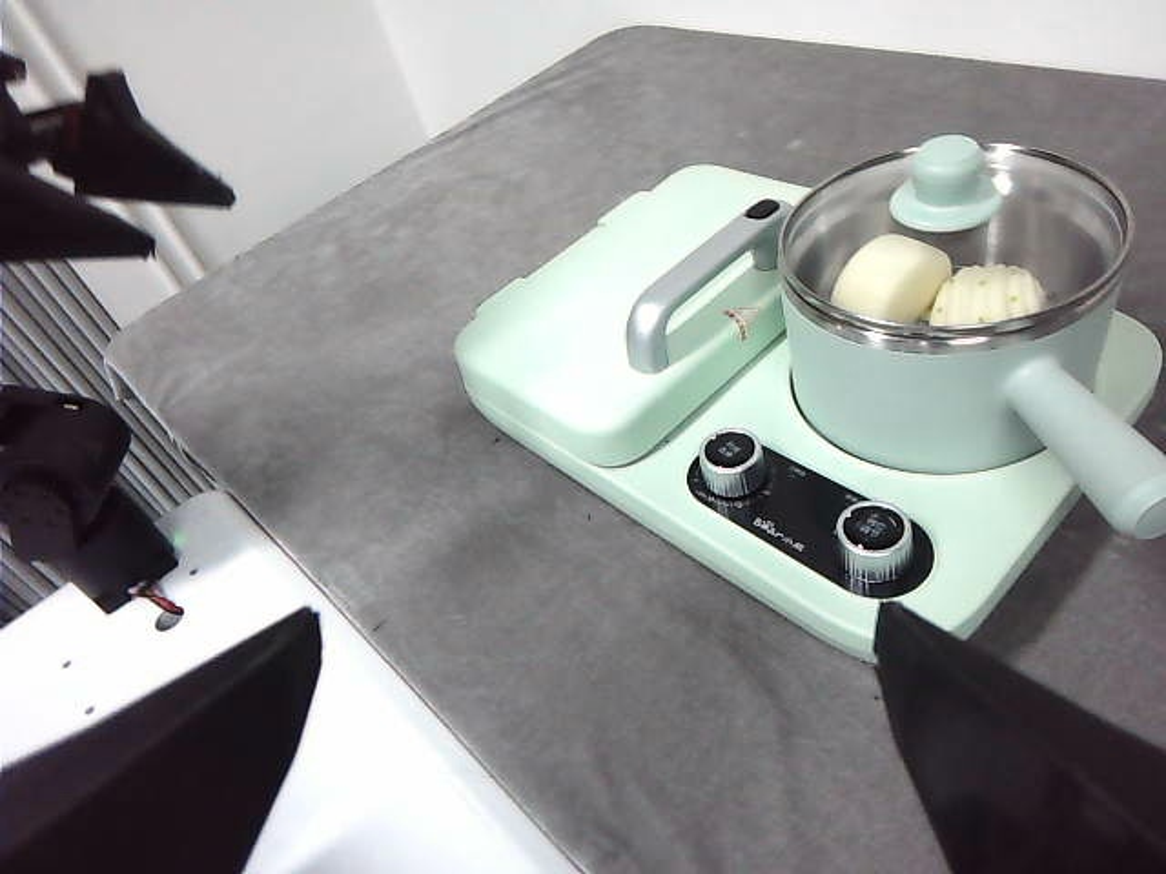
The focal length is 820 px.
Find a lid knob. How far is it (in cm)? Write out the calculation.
Location: (950, 192)
Endpoints: (923, 143), (956, 230)
Size in the image = √((956 - 923)² + (230 - 143)²) = 93 px
Physical size ≈ 4.2 cm
Distance from the camera = focal length × physical size / size in the image = 820 × 4.2 / 93 = 37.0 cm
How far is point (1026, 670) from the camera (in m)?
0.387
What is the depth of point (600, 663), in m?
0.443
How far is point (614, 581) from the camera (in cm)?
47.7
